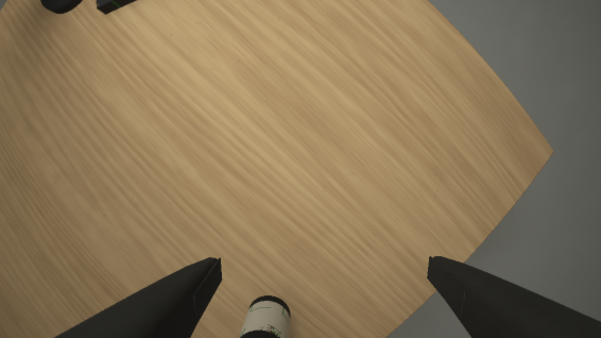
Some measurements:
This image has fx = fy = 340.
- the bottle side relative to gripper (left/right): left
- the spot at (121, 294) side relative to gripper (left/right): left
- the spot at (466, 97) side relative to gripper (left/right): right
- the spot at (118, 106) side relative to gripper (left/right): left
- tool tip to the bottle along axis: 12.1 cm
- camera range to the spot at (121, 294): 36.2 cm
